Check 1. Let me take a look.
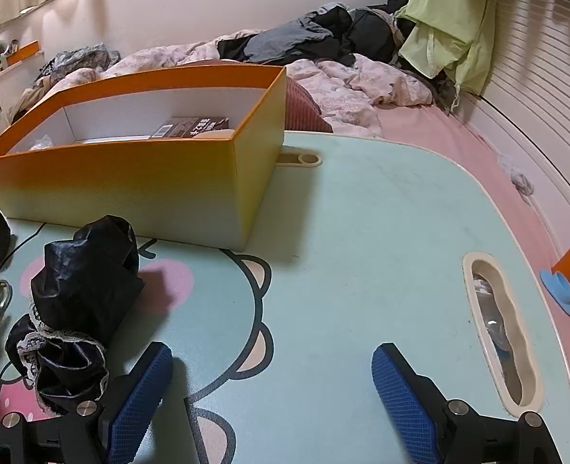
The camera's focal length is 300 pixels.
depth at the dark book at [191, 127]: 8.4 inches
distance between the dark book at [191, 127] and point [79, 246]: 5.7 inches
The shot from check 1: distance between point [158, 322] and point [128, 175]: 2.9 inches
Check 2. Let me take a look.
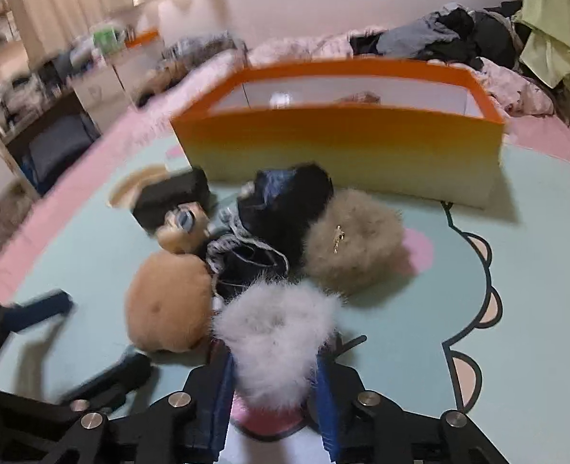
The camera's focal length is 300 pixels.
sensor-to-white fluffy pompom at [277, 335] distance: 4.3 inches
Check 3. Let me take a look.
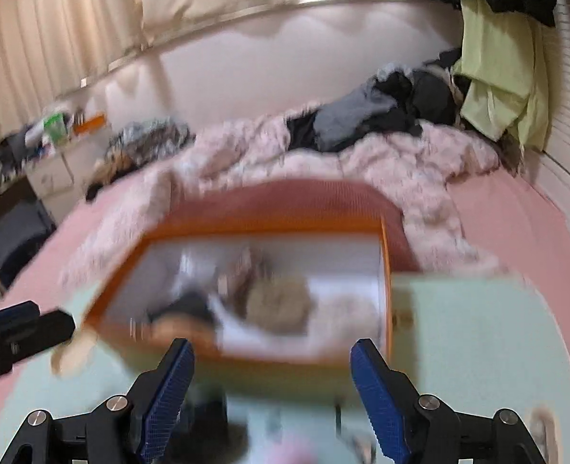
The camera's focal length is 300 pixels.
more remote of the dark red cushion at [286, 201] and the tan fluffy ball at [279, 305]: The dark red cushion
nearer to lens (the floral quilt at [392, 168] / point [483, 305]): Point [483, 305]
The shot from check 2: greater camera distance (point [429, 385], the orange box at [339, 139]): The orange box at [339, 139]
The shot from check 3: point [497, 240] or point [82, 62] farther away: Point [82, 62]
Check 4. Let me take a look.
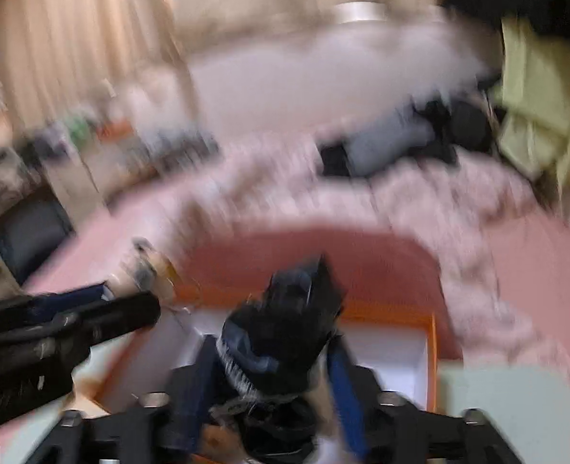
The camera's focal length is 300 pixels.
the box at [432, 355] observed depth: 6.4 inches
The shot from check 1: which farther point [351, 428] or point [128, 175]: Point [128, 175]
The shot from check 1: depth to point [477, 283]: 5.9 inches
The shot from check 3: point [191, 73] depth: 46.8 inches
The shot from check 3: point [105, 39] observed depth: 39.4 inches
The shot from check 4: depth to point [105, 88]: 46.5 inches
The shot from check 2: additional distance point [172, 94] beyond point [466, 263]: 12.5 inches
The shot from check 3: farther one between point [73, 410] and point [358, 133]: Point [358, 133]
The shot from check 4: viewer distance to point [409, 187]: 27.5 inches
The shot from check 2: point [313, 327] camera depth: 4.3 inches
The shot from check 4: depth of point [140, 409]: 2.5 inches
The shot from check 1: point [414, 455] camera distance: 2.5 inches
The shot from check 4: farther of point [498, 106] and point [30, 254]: Point [30, 254]
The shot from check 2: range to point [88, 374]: 5.3 inches
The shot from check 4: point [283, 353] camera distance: 3.7 inches
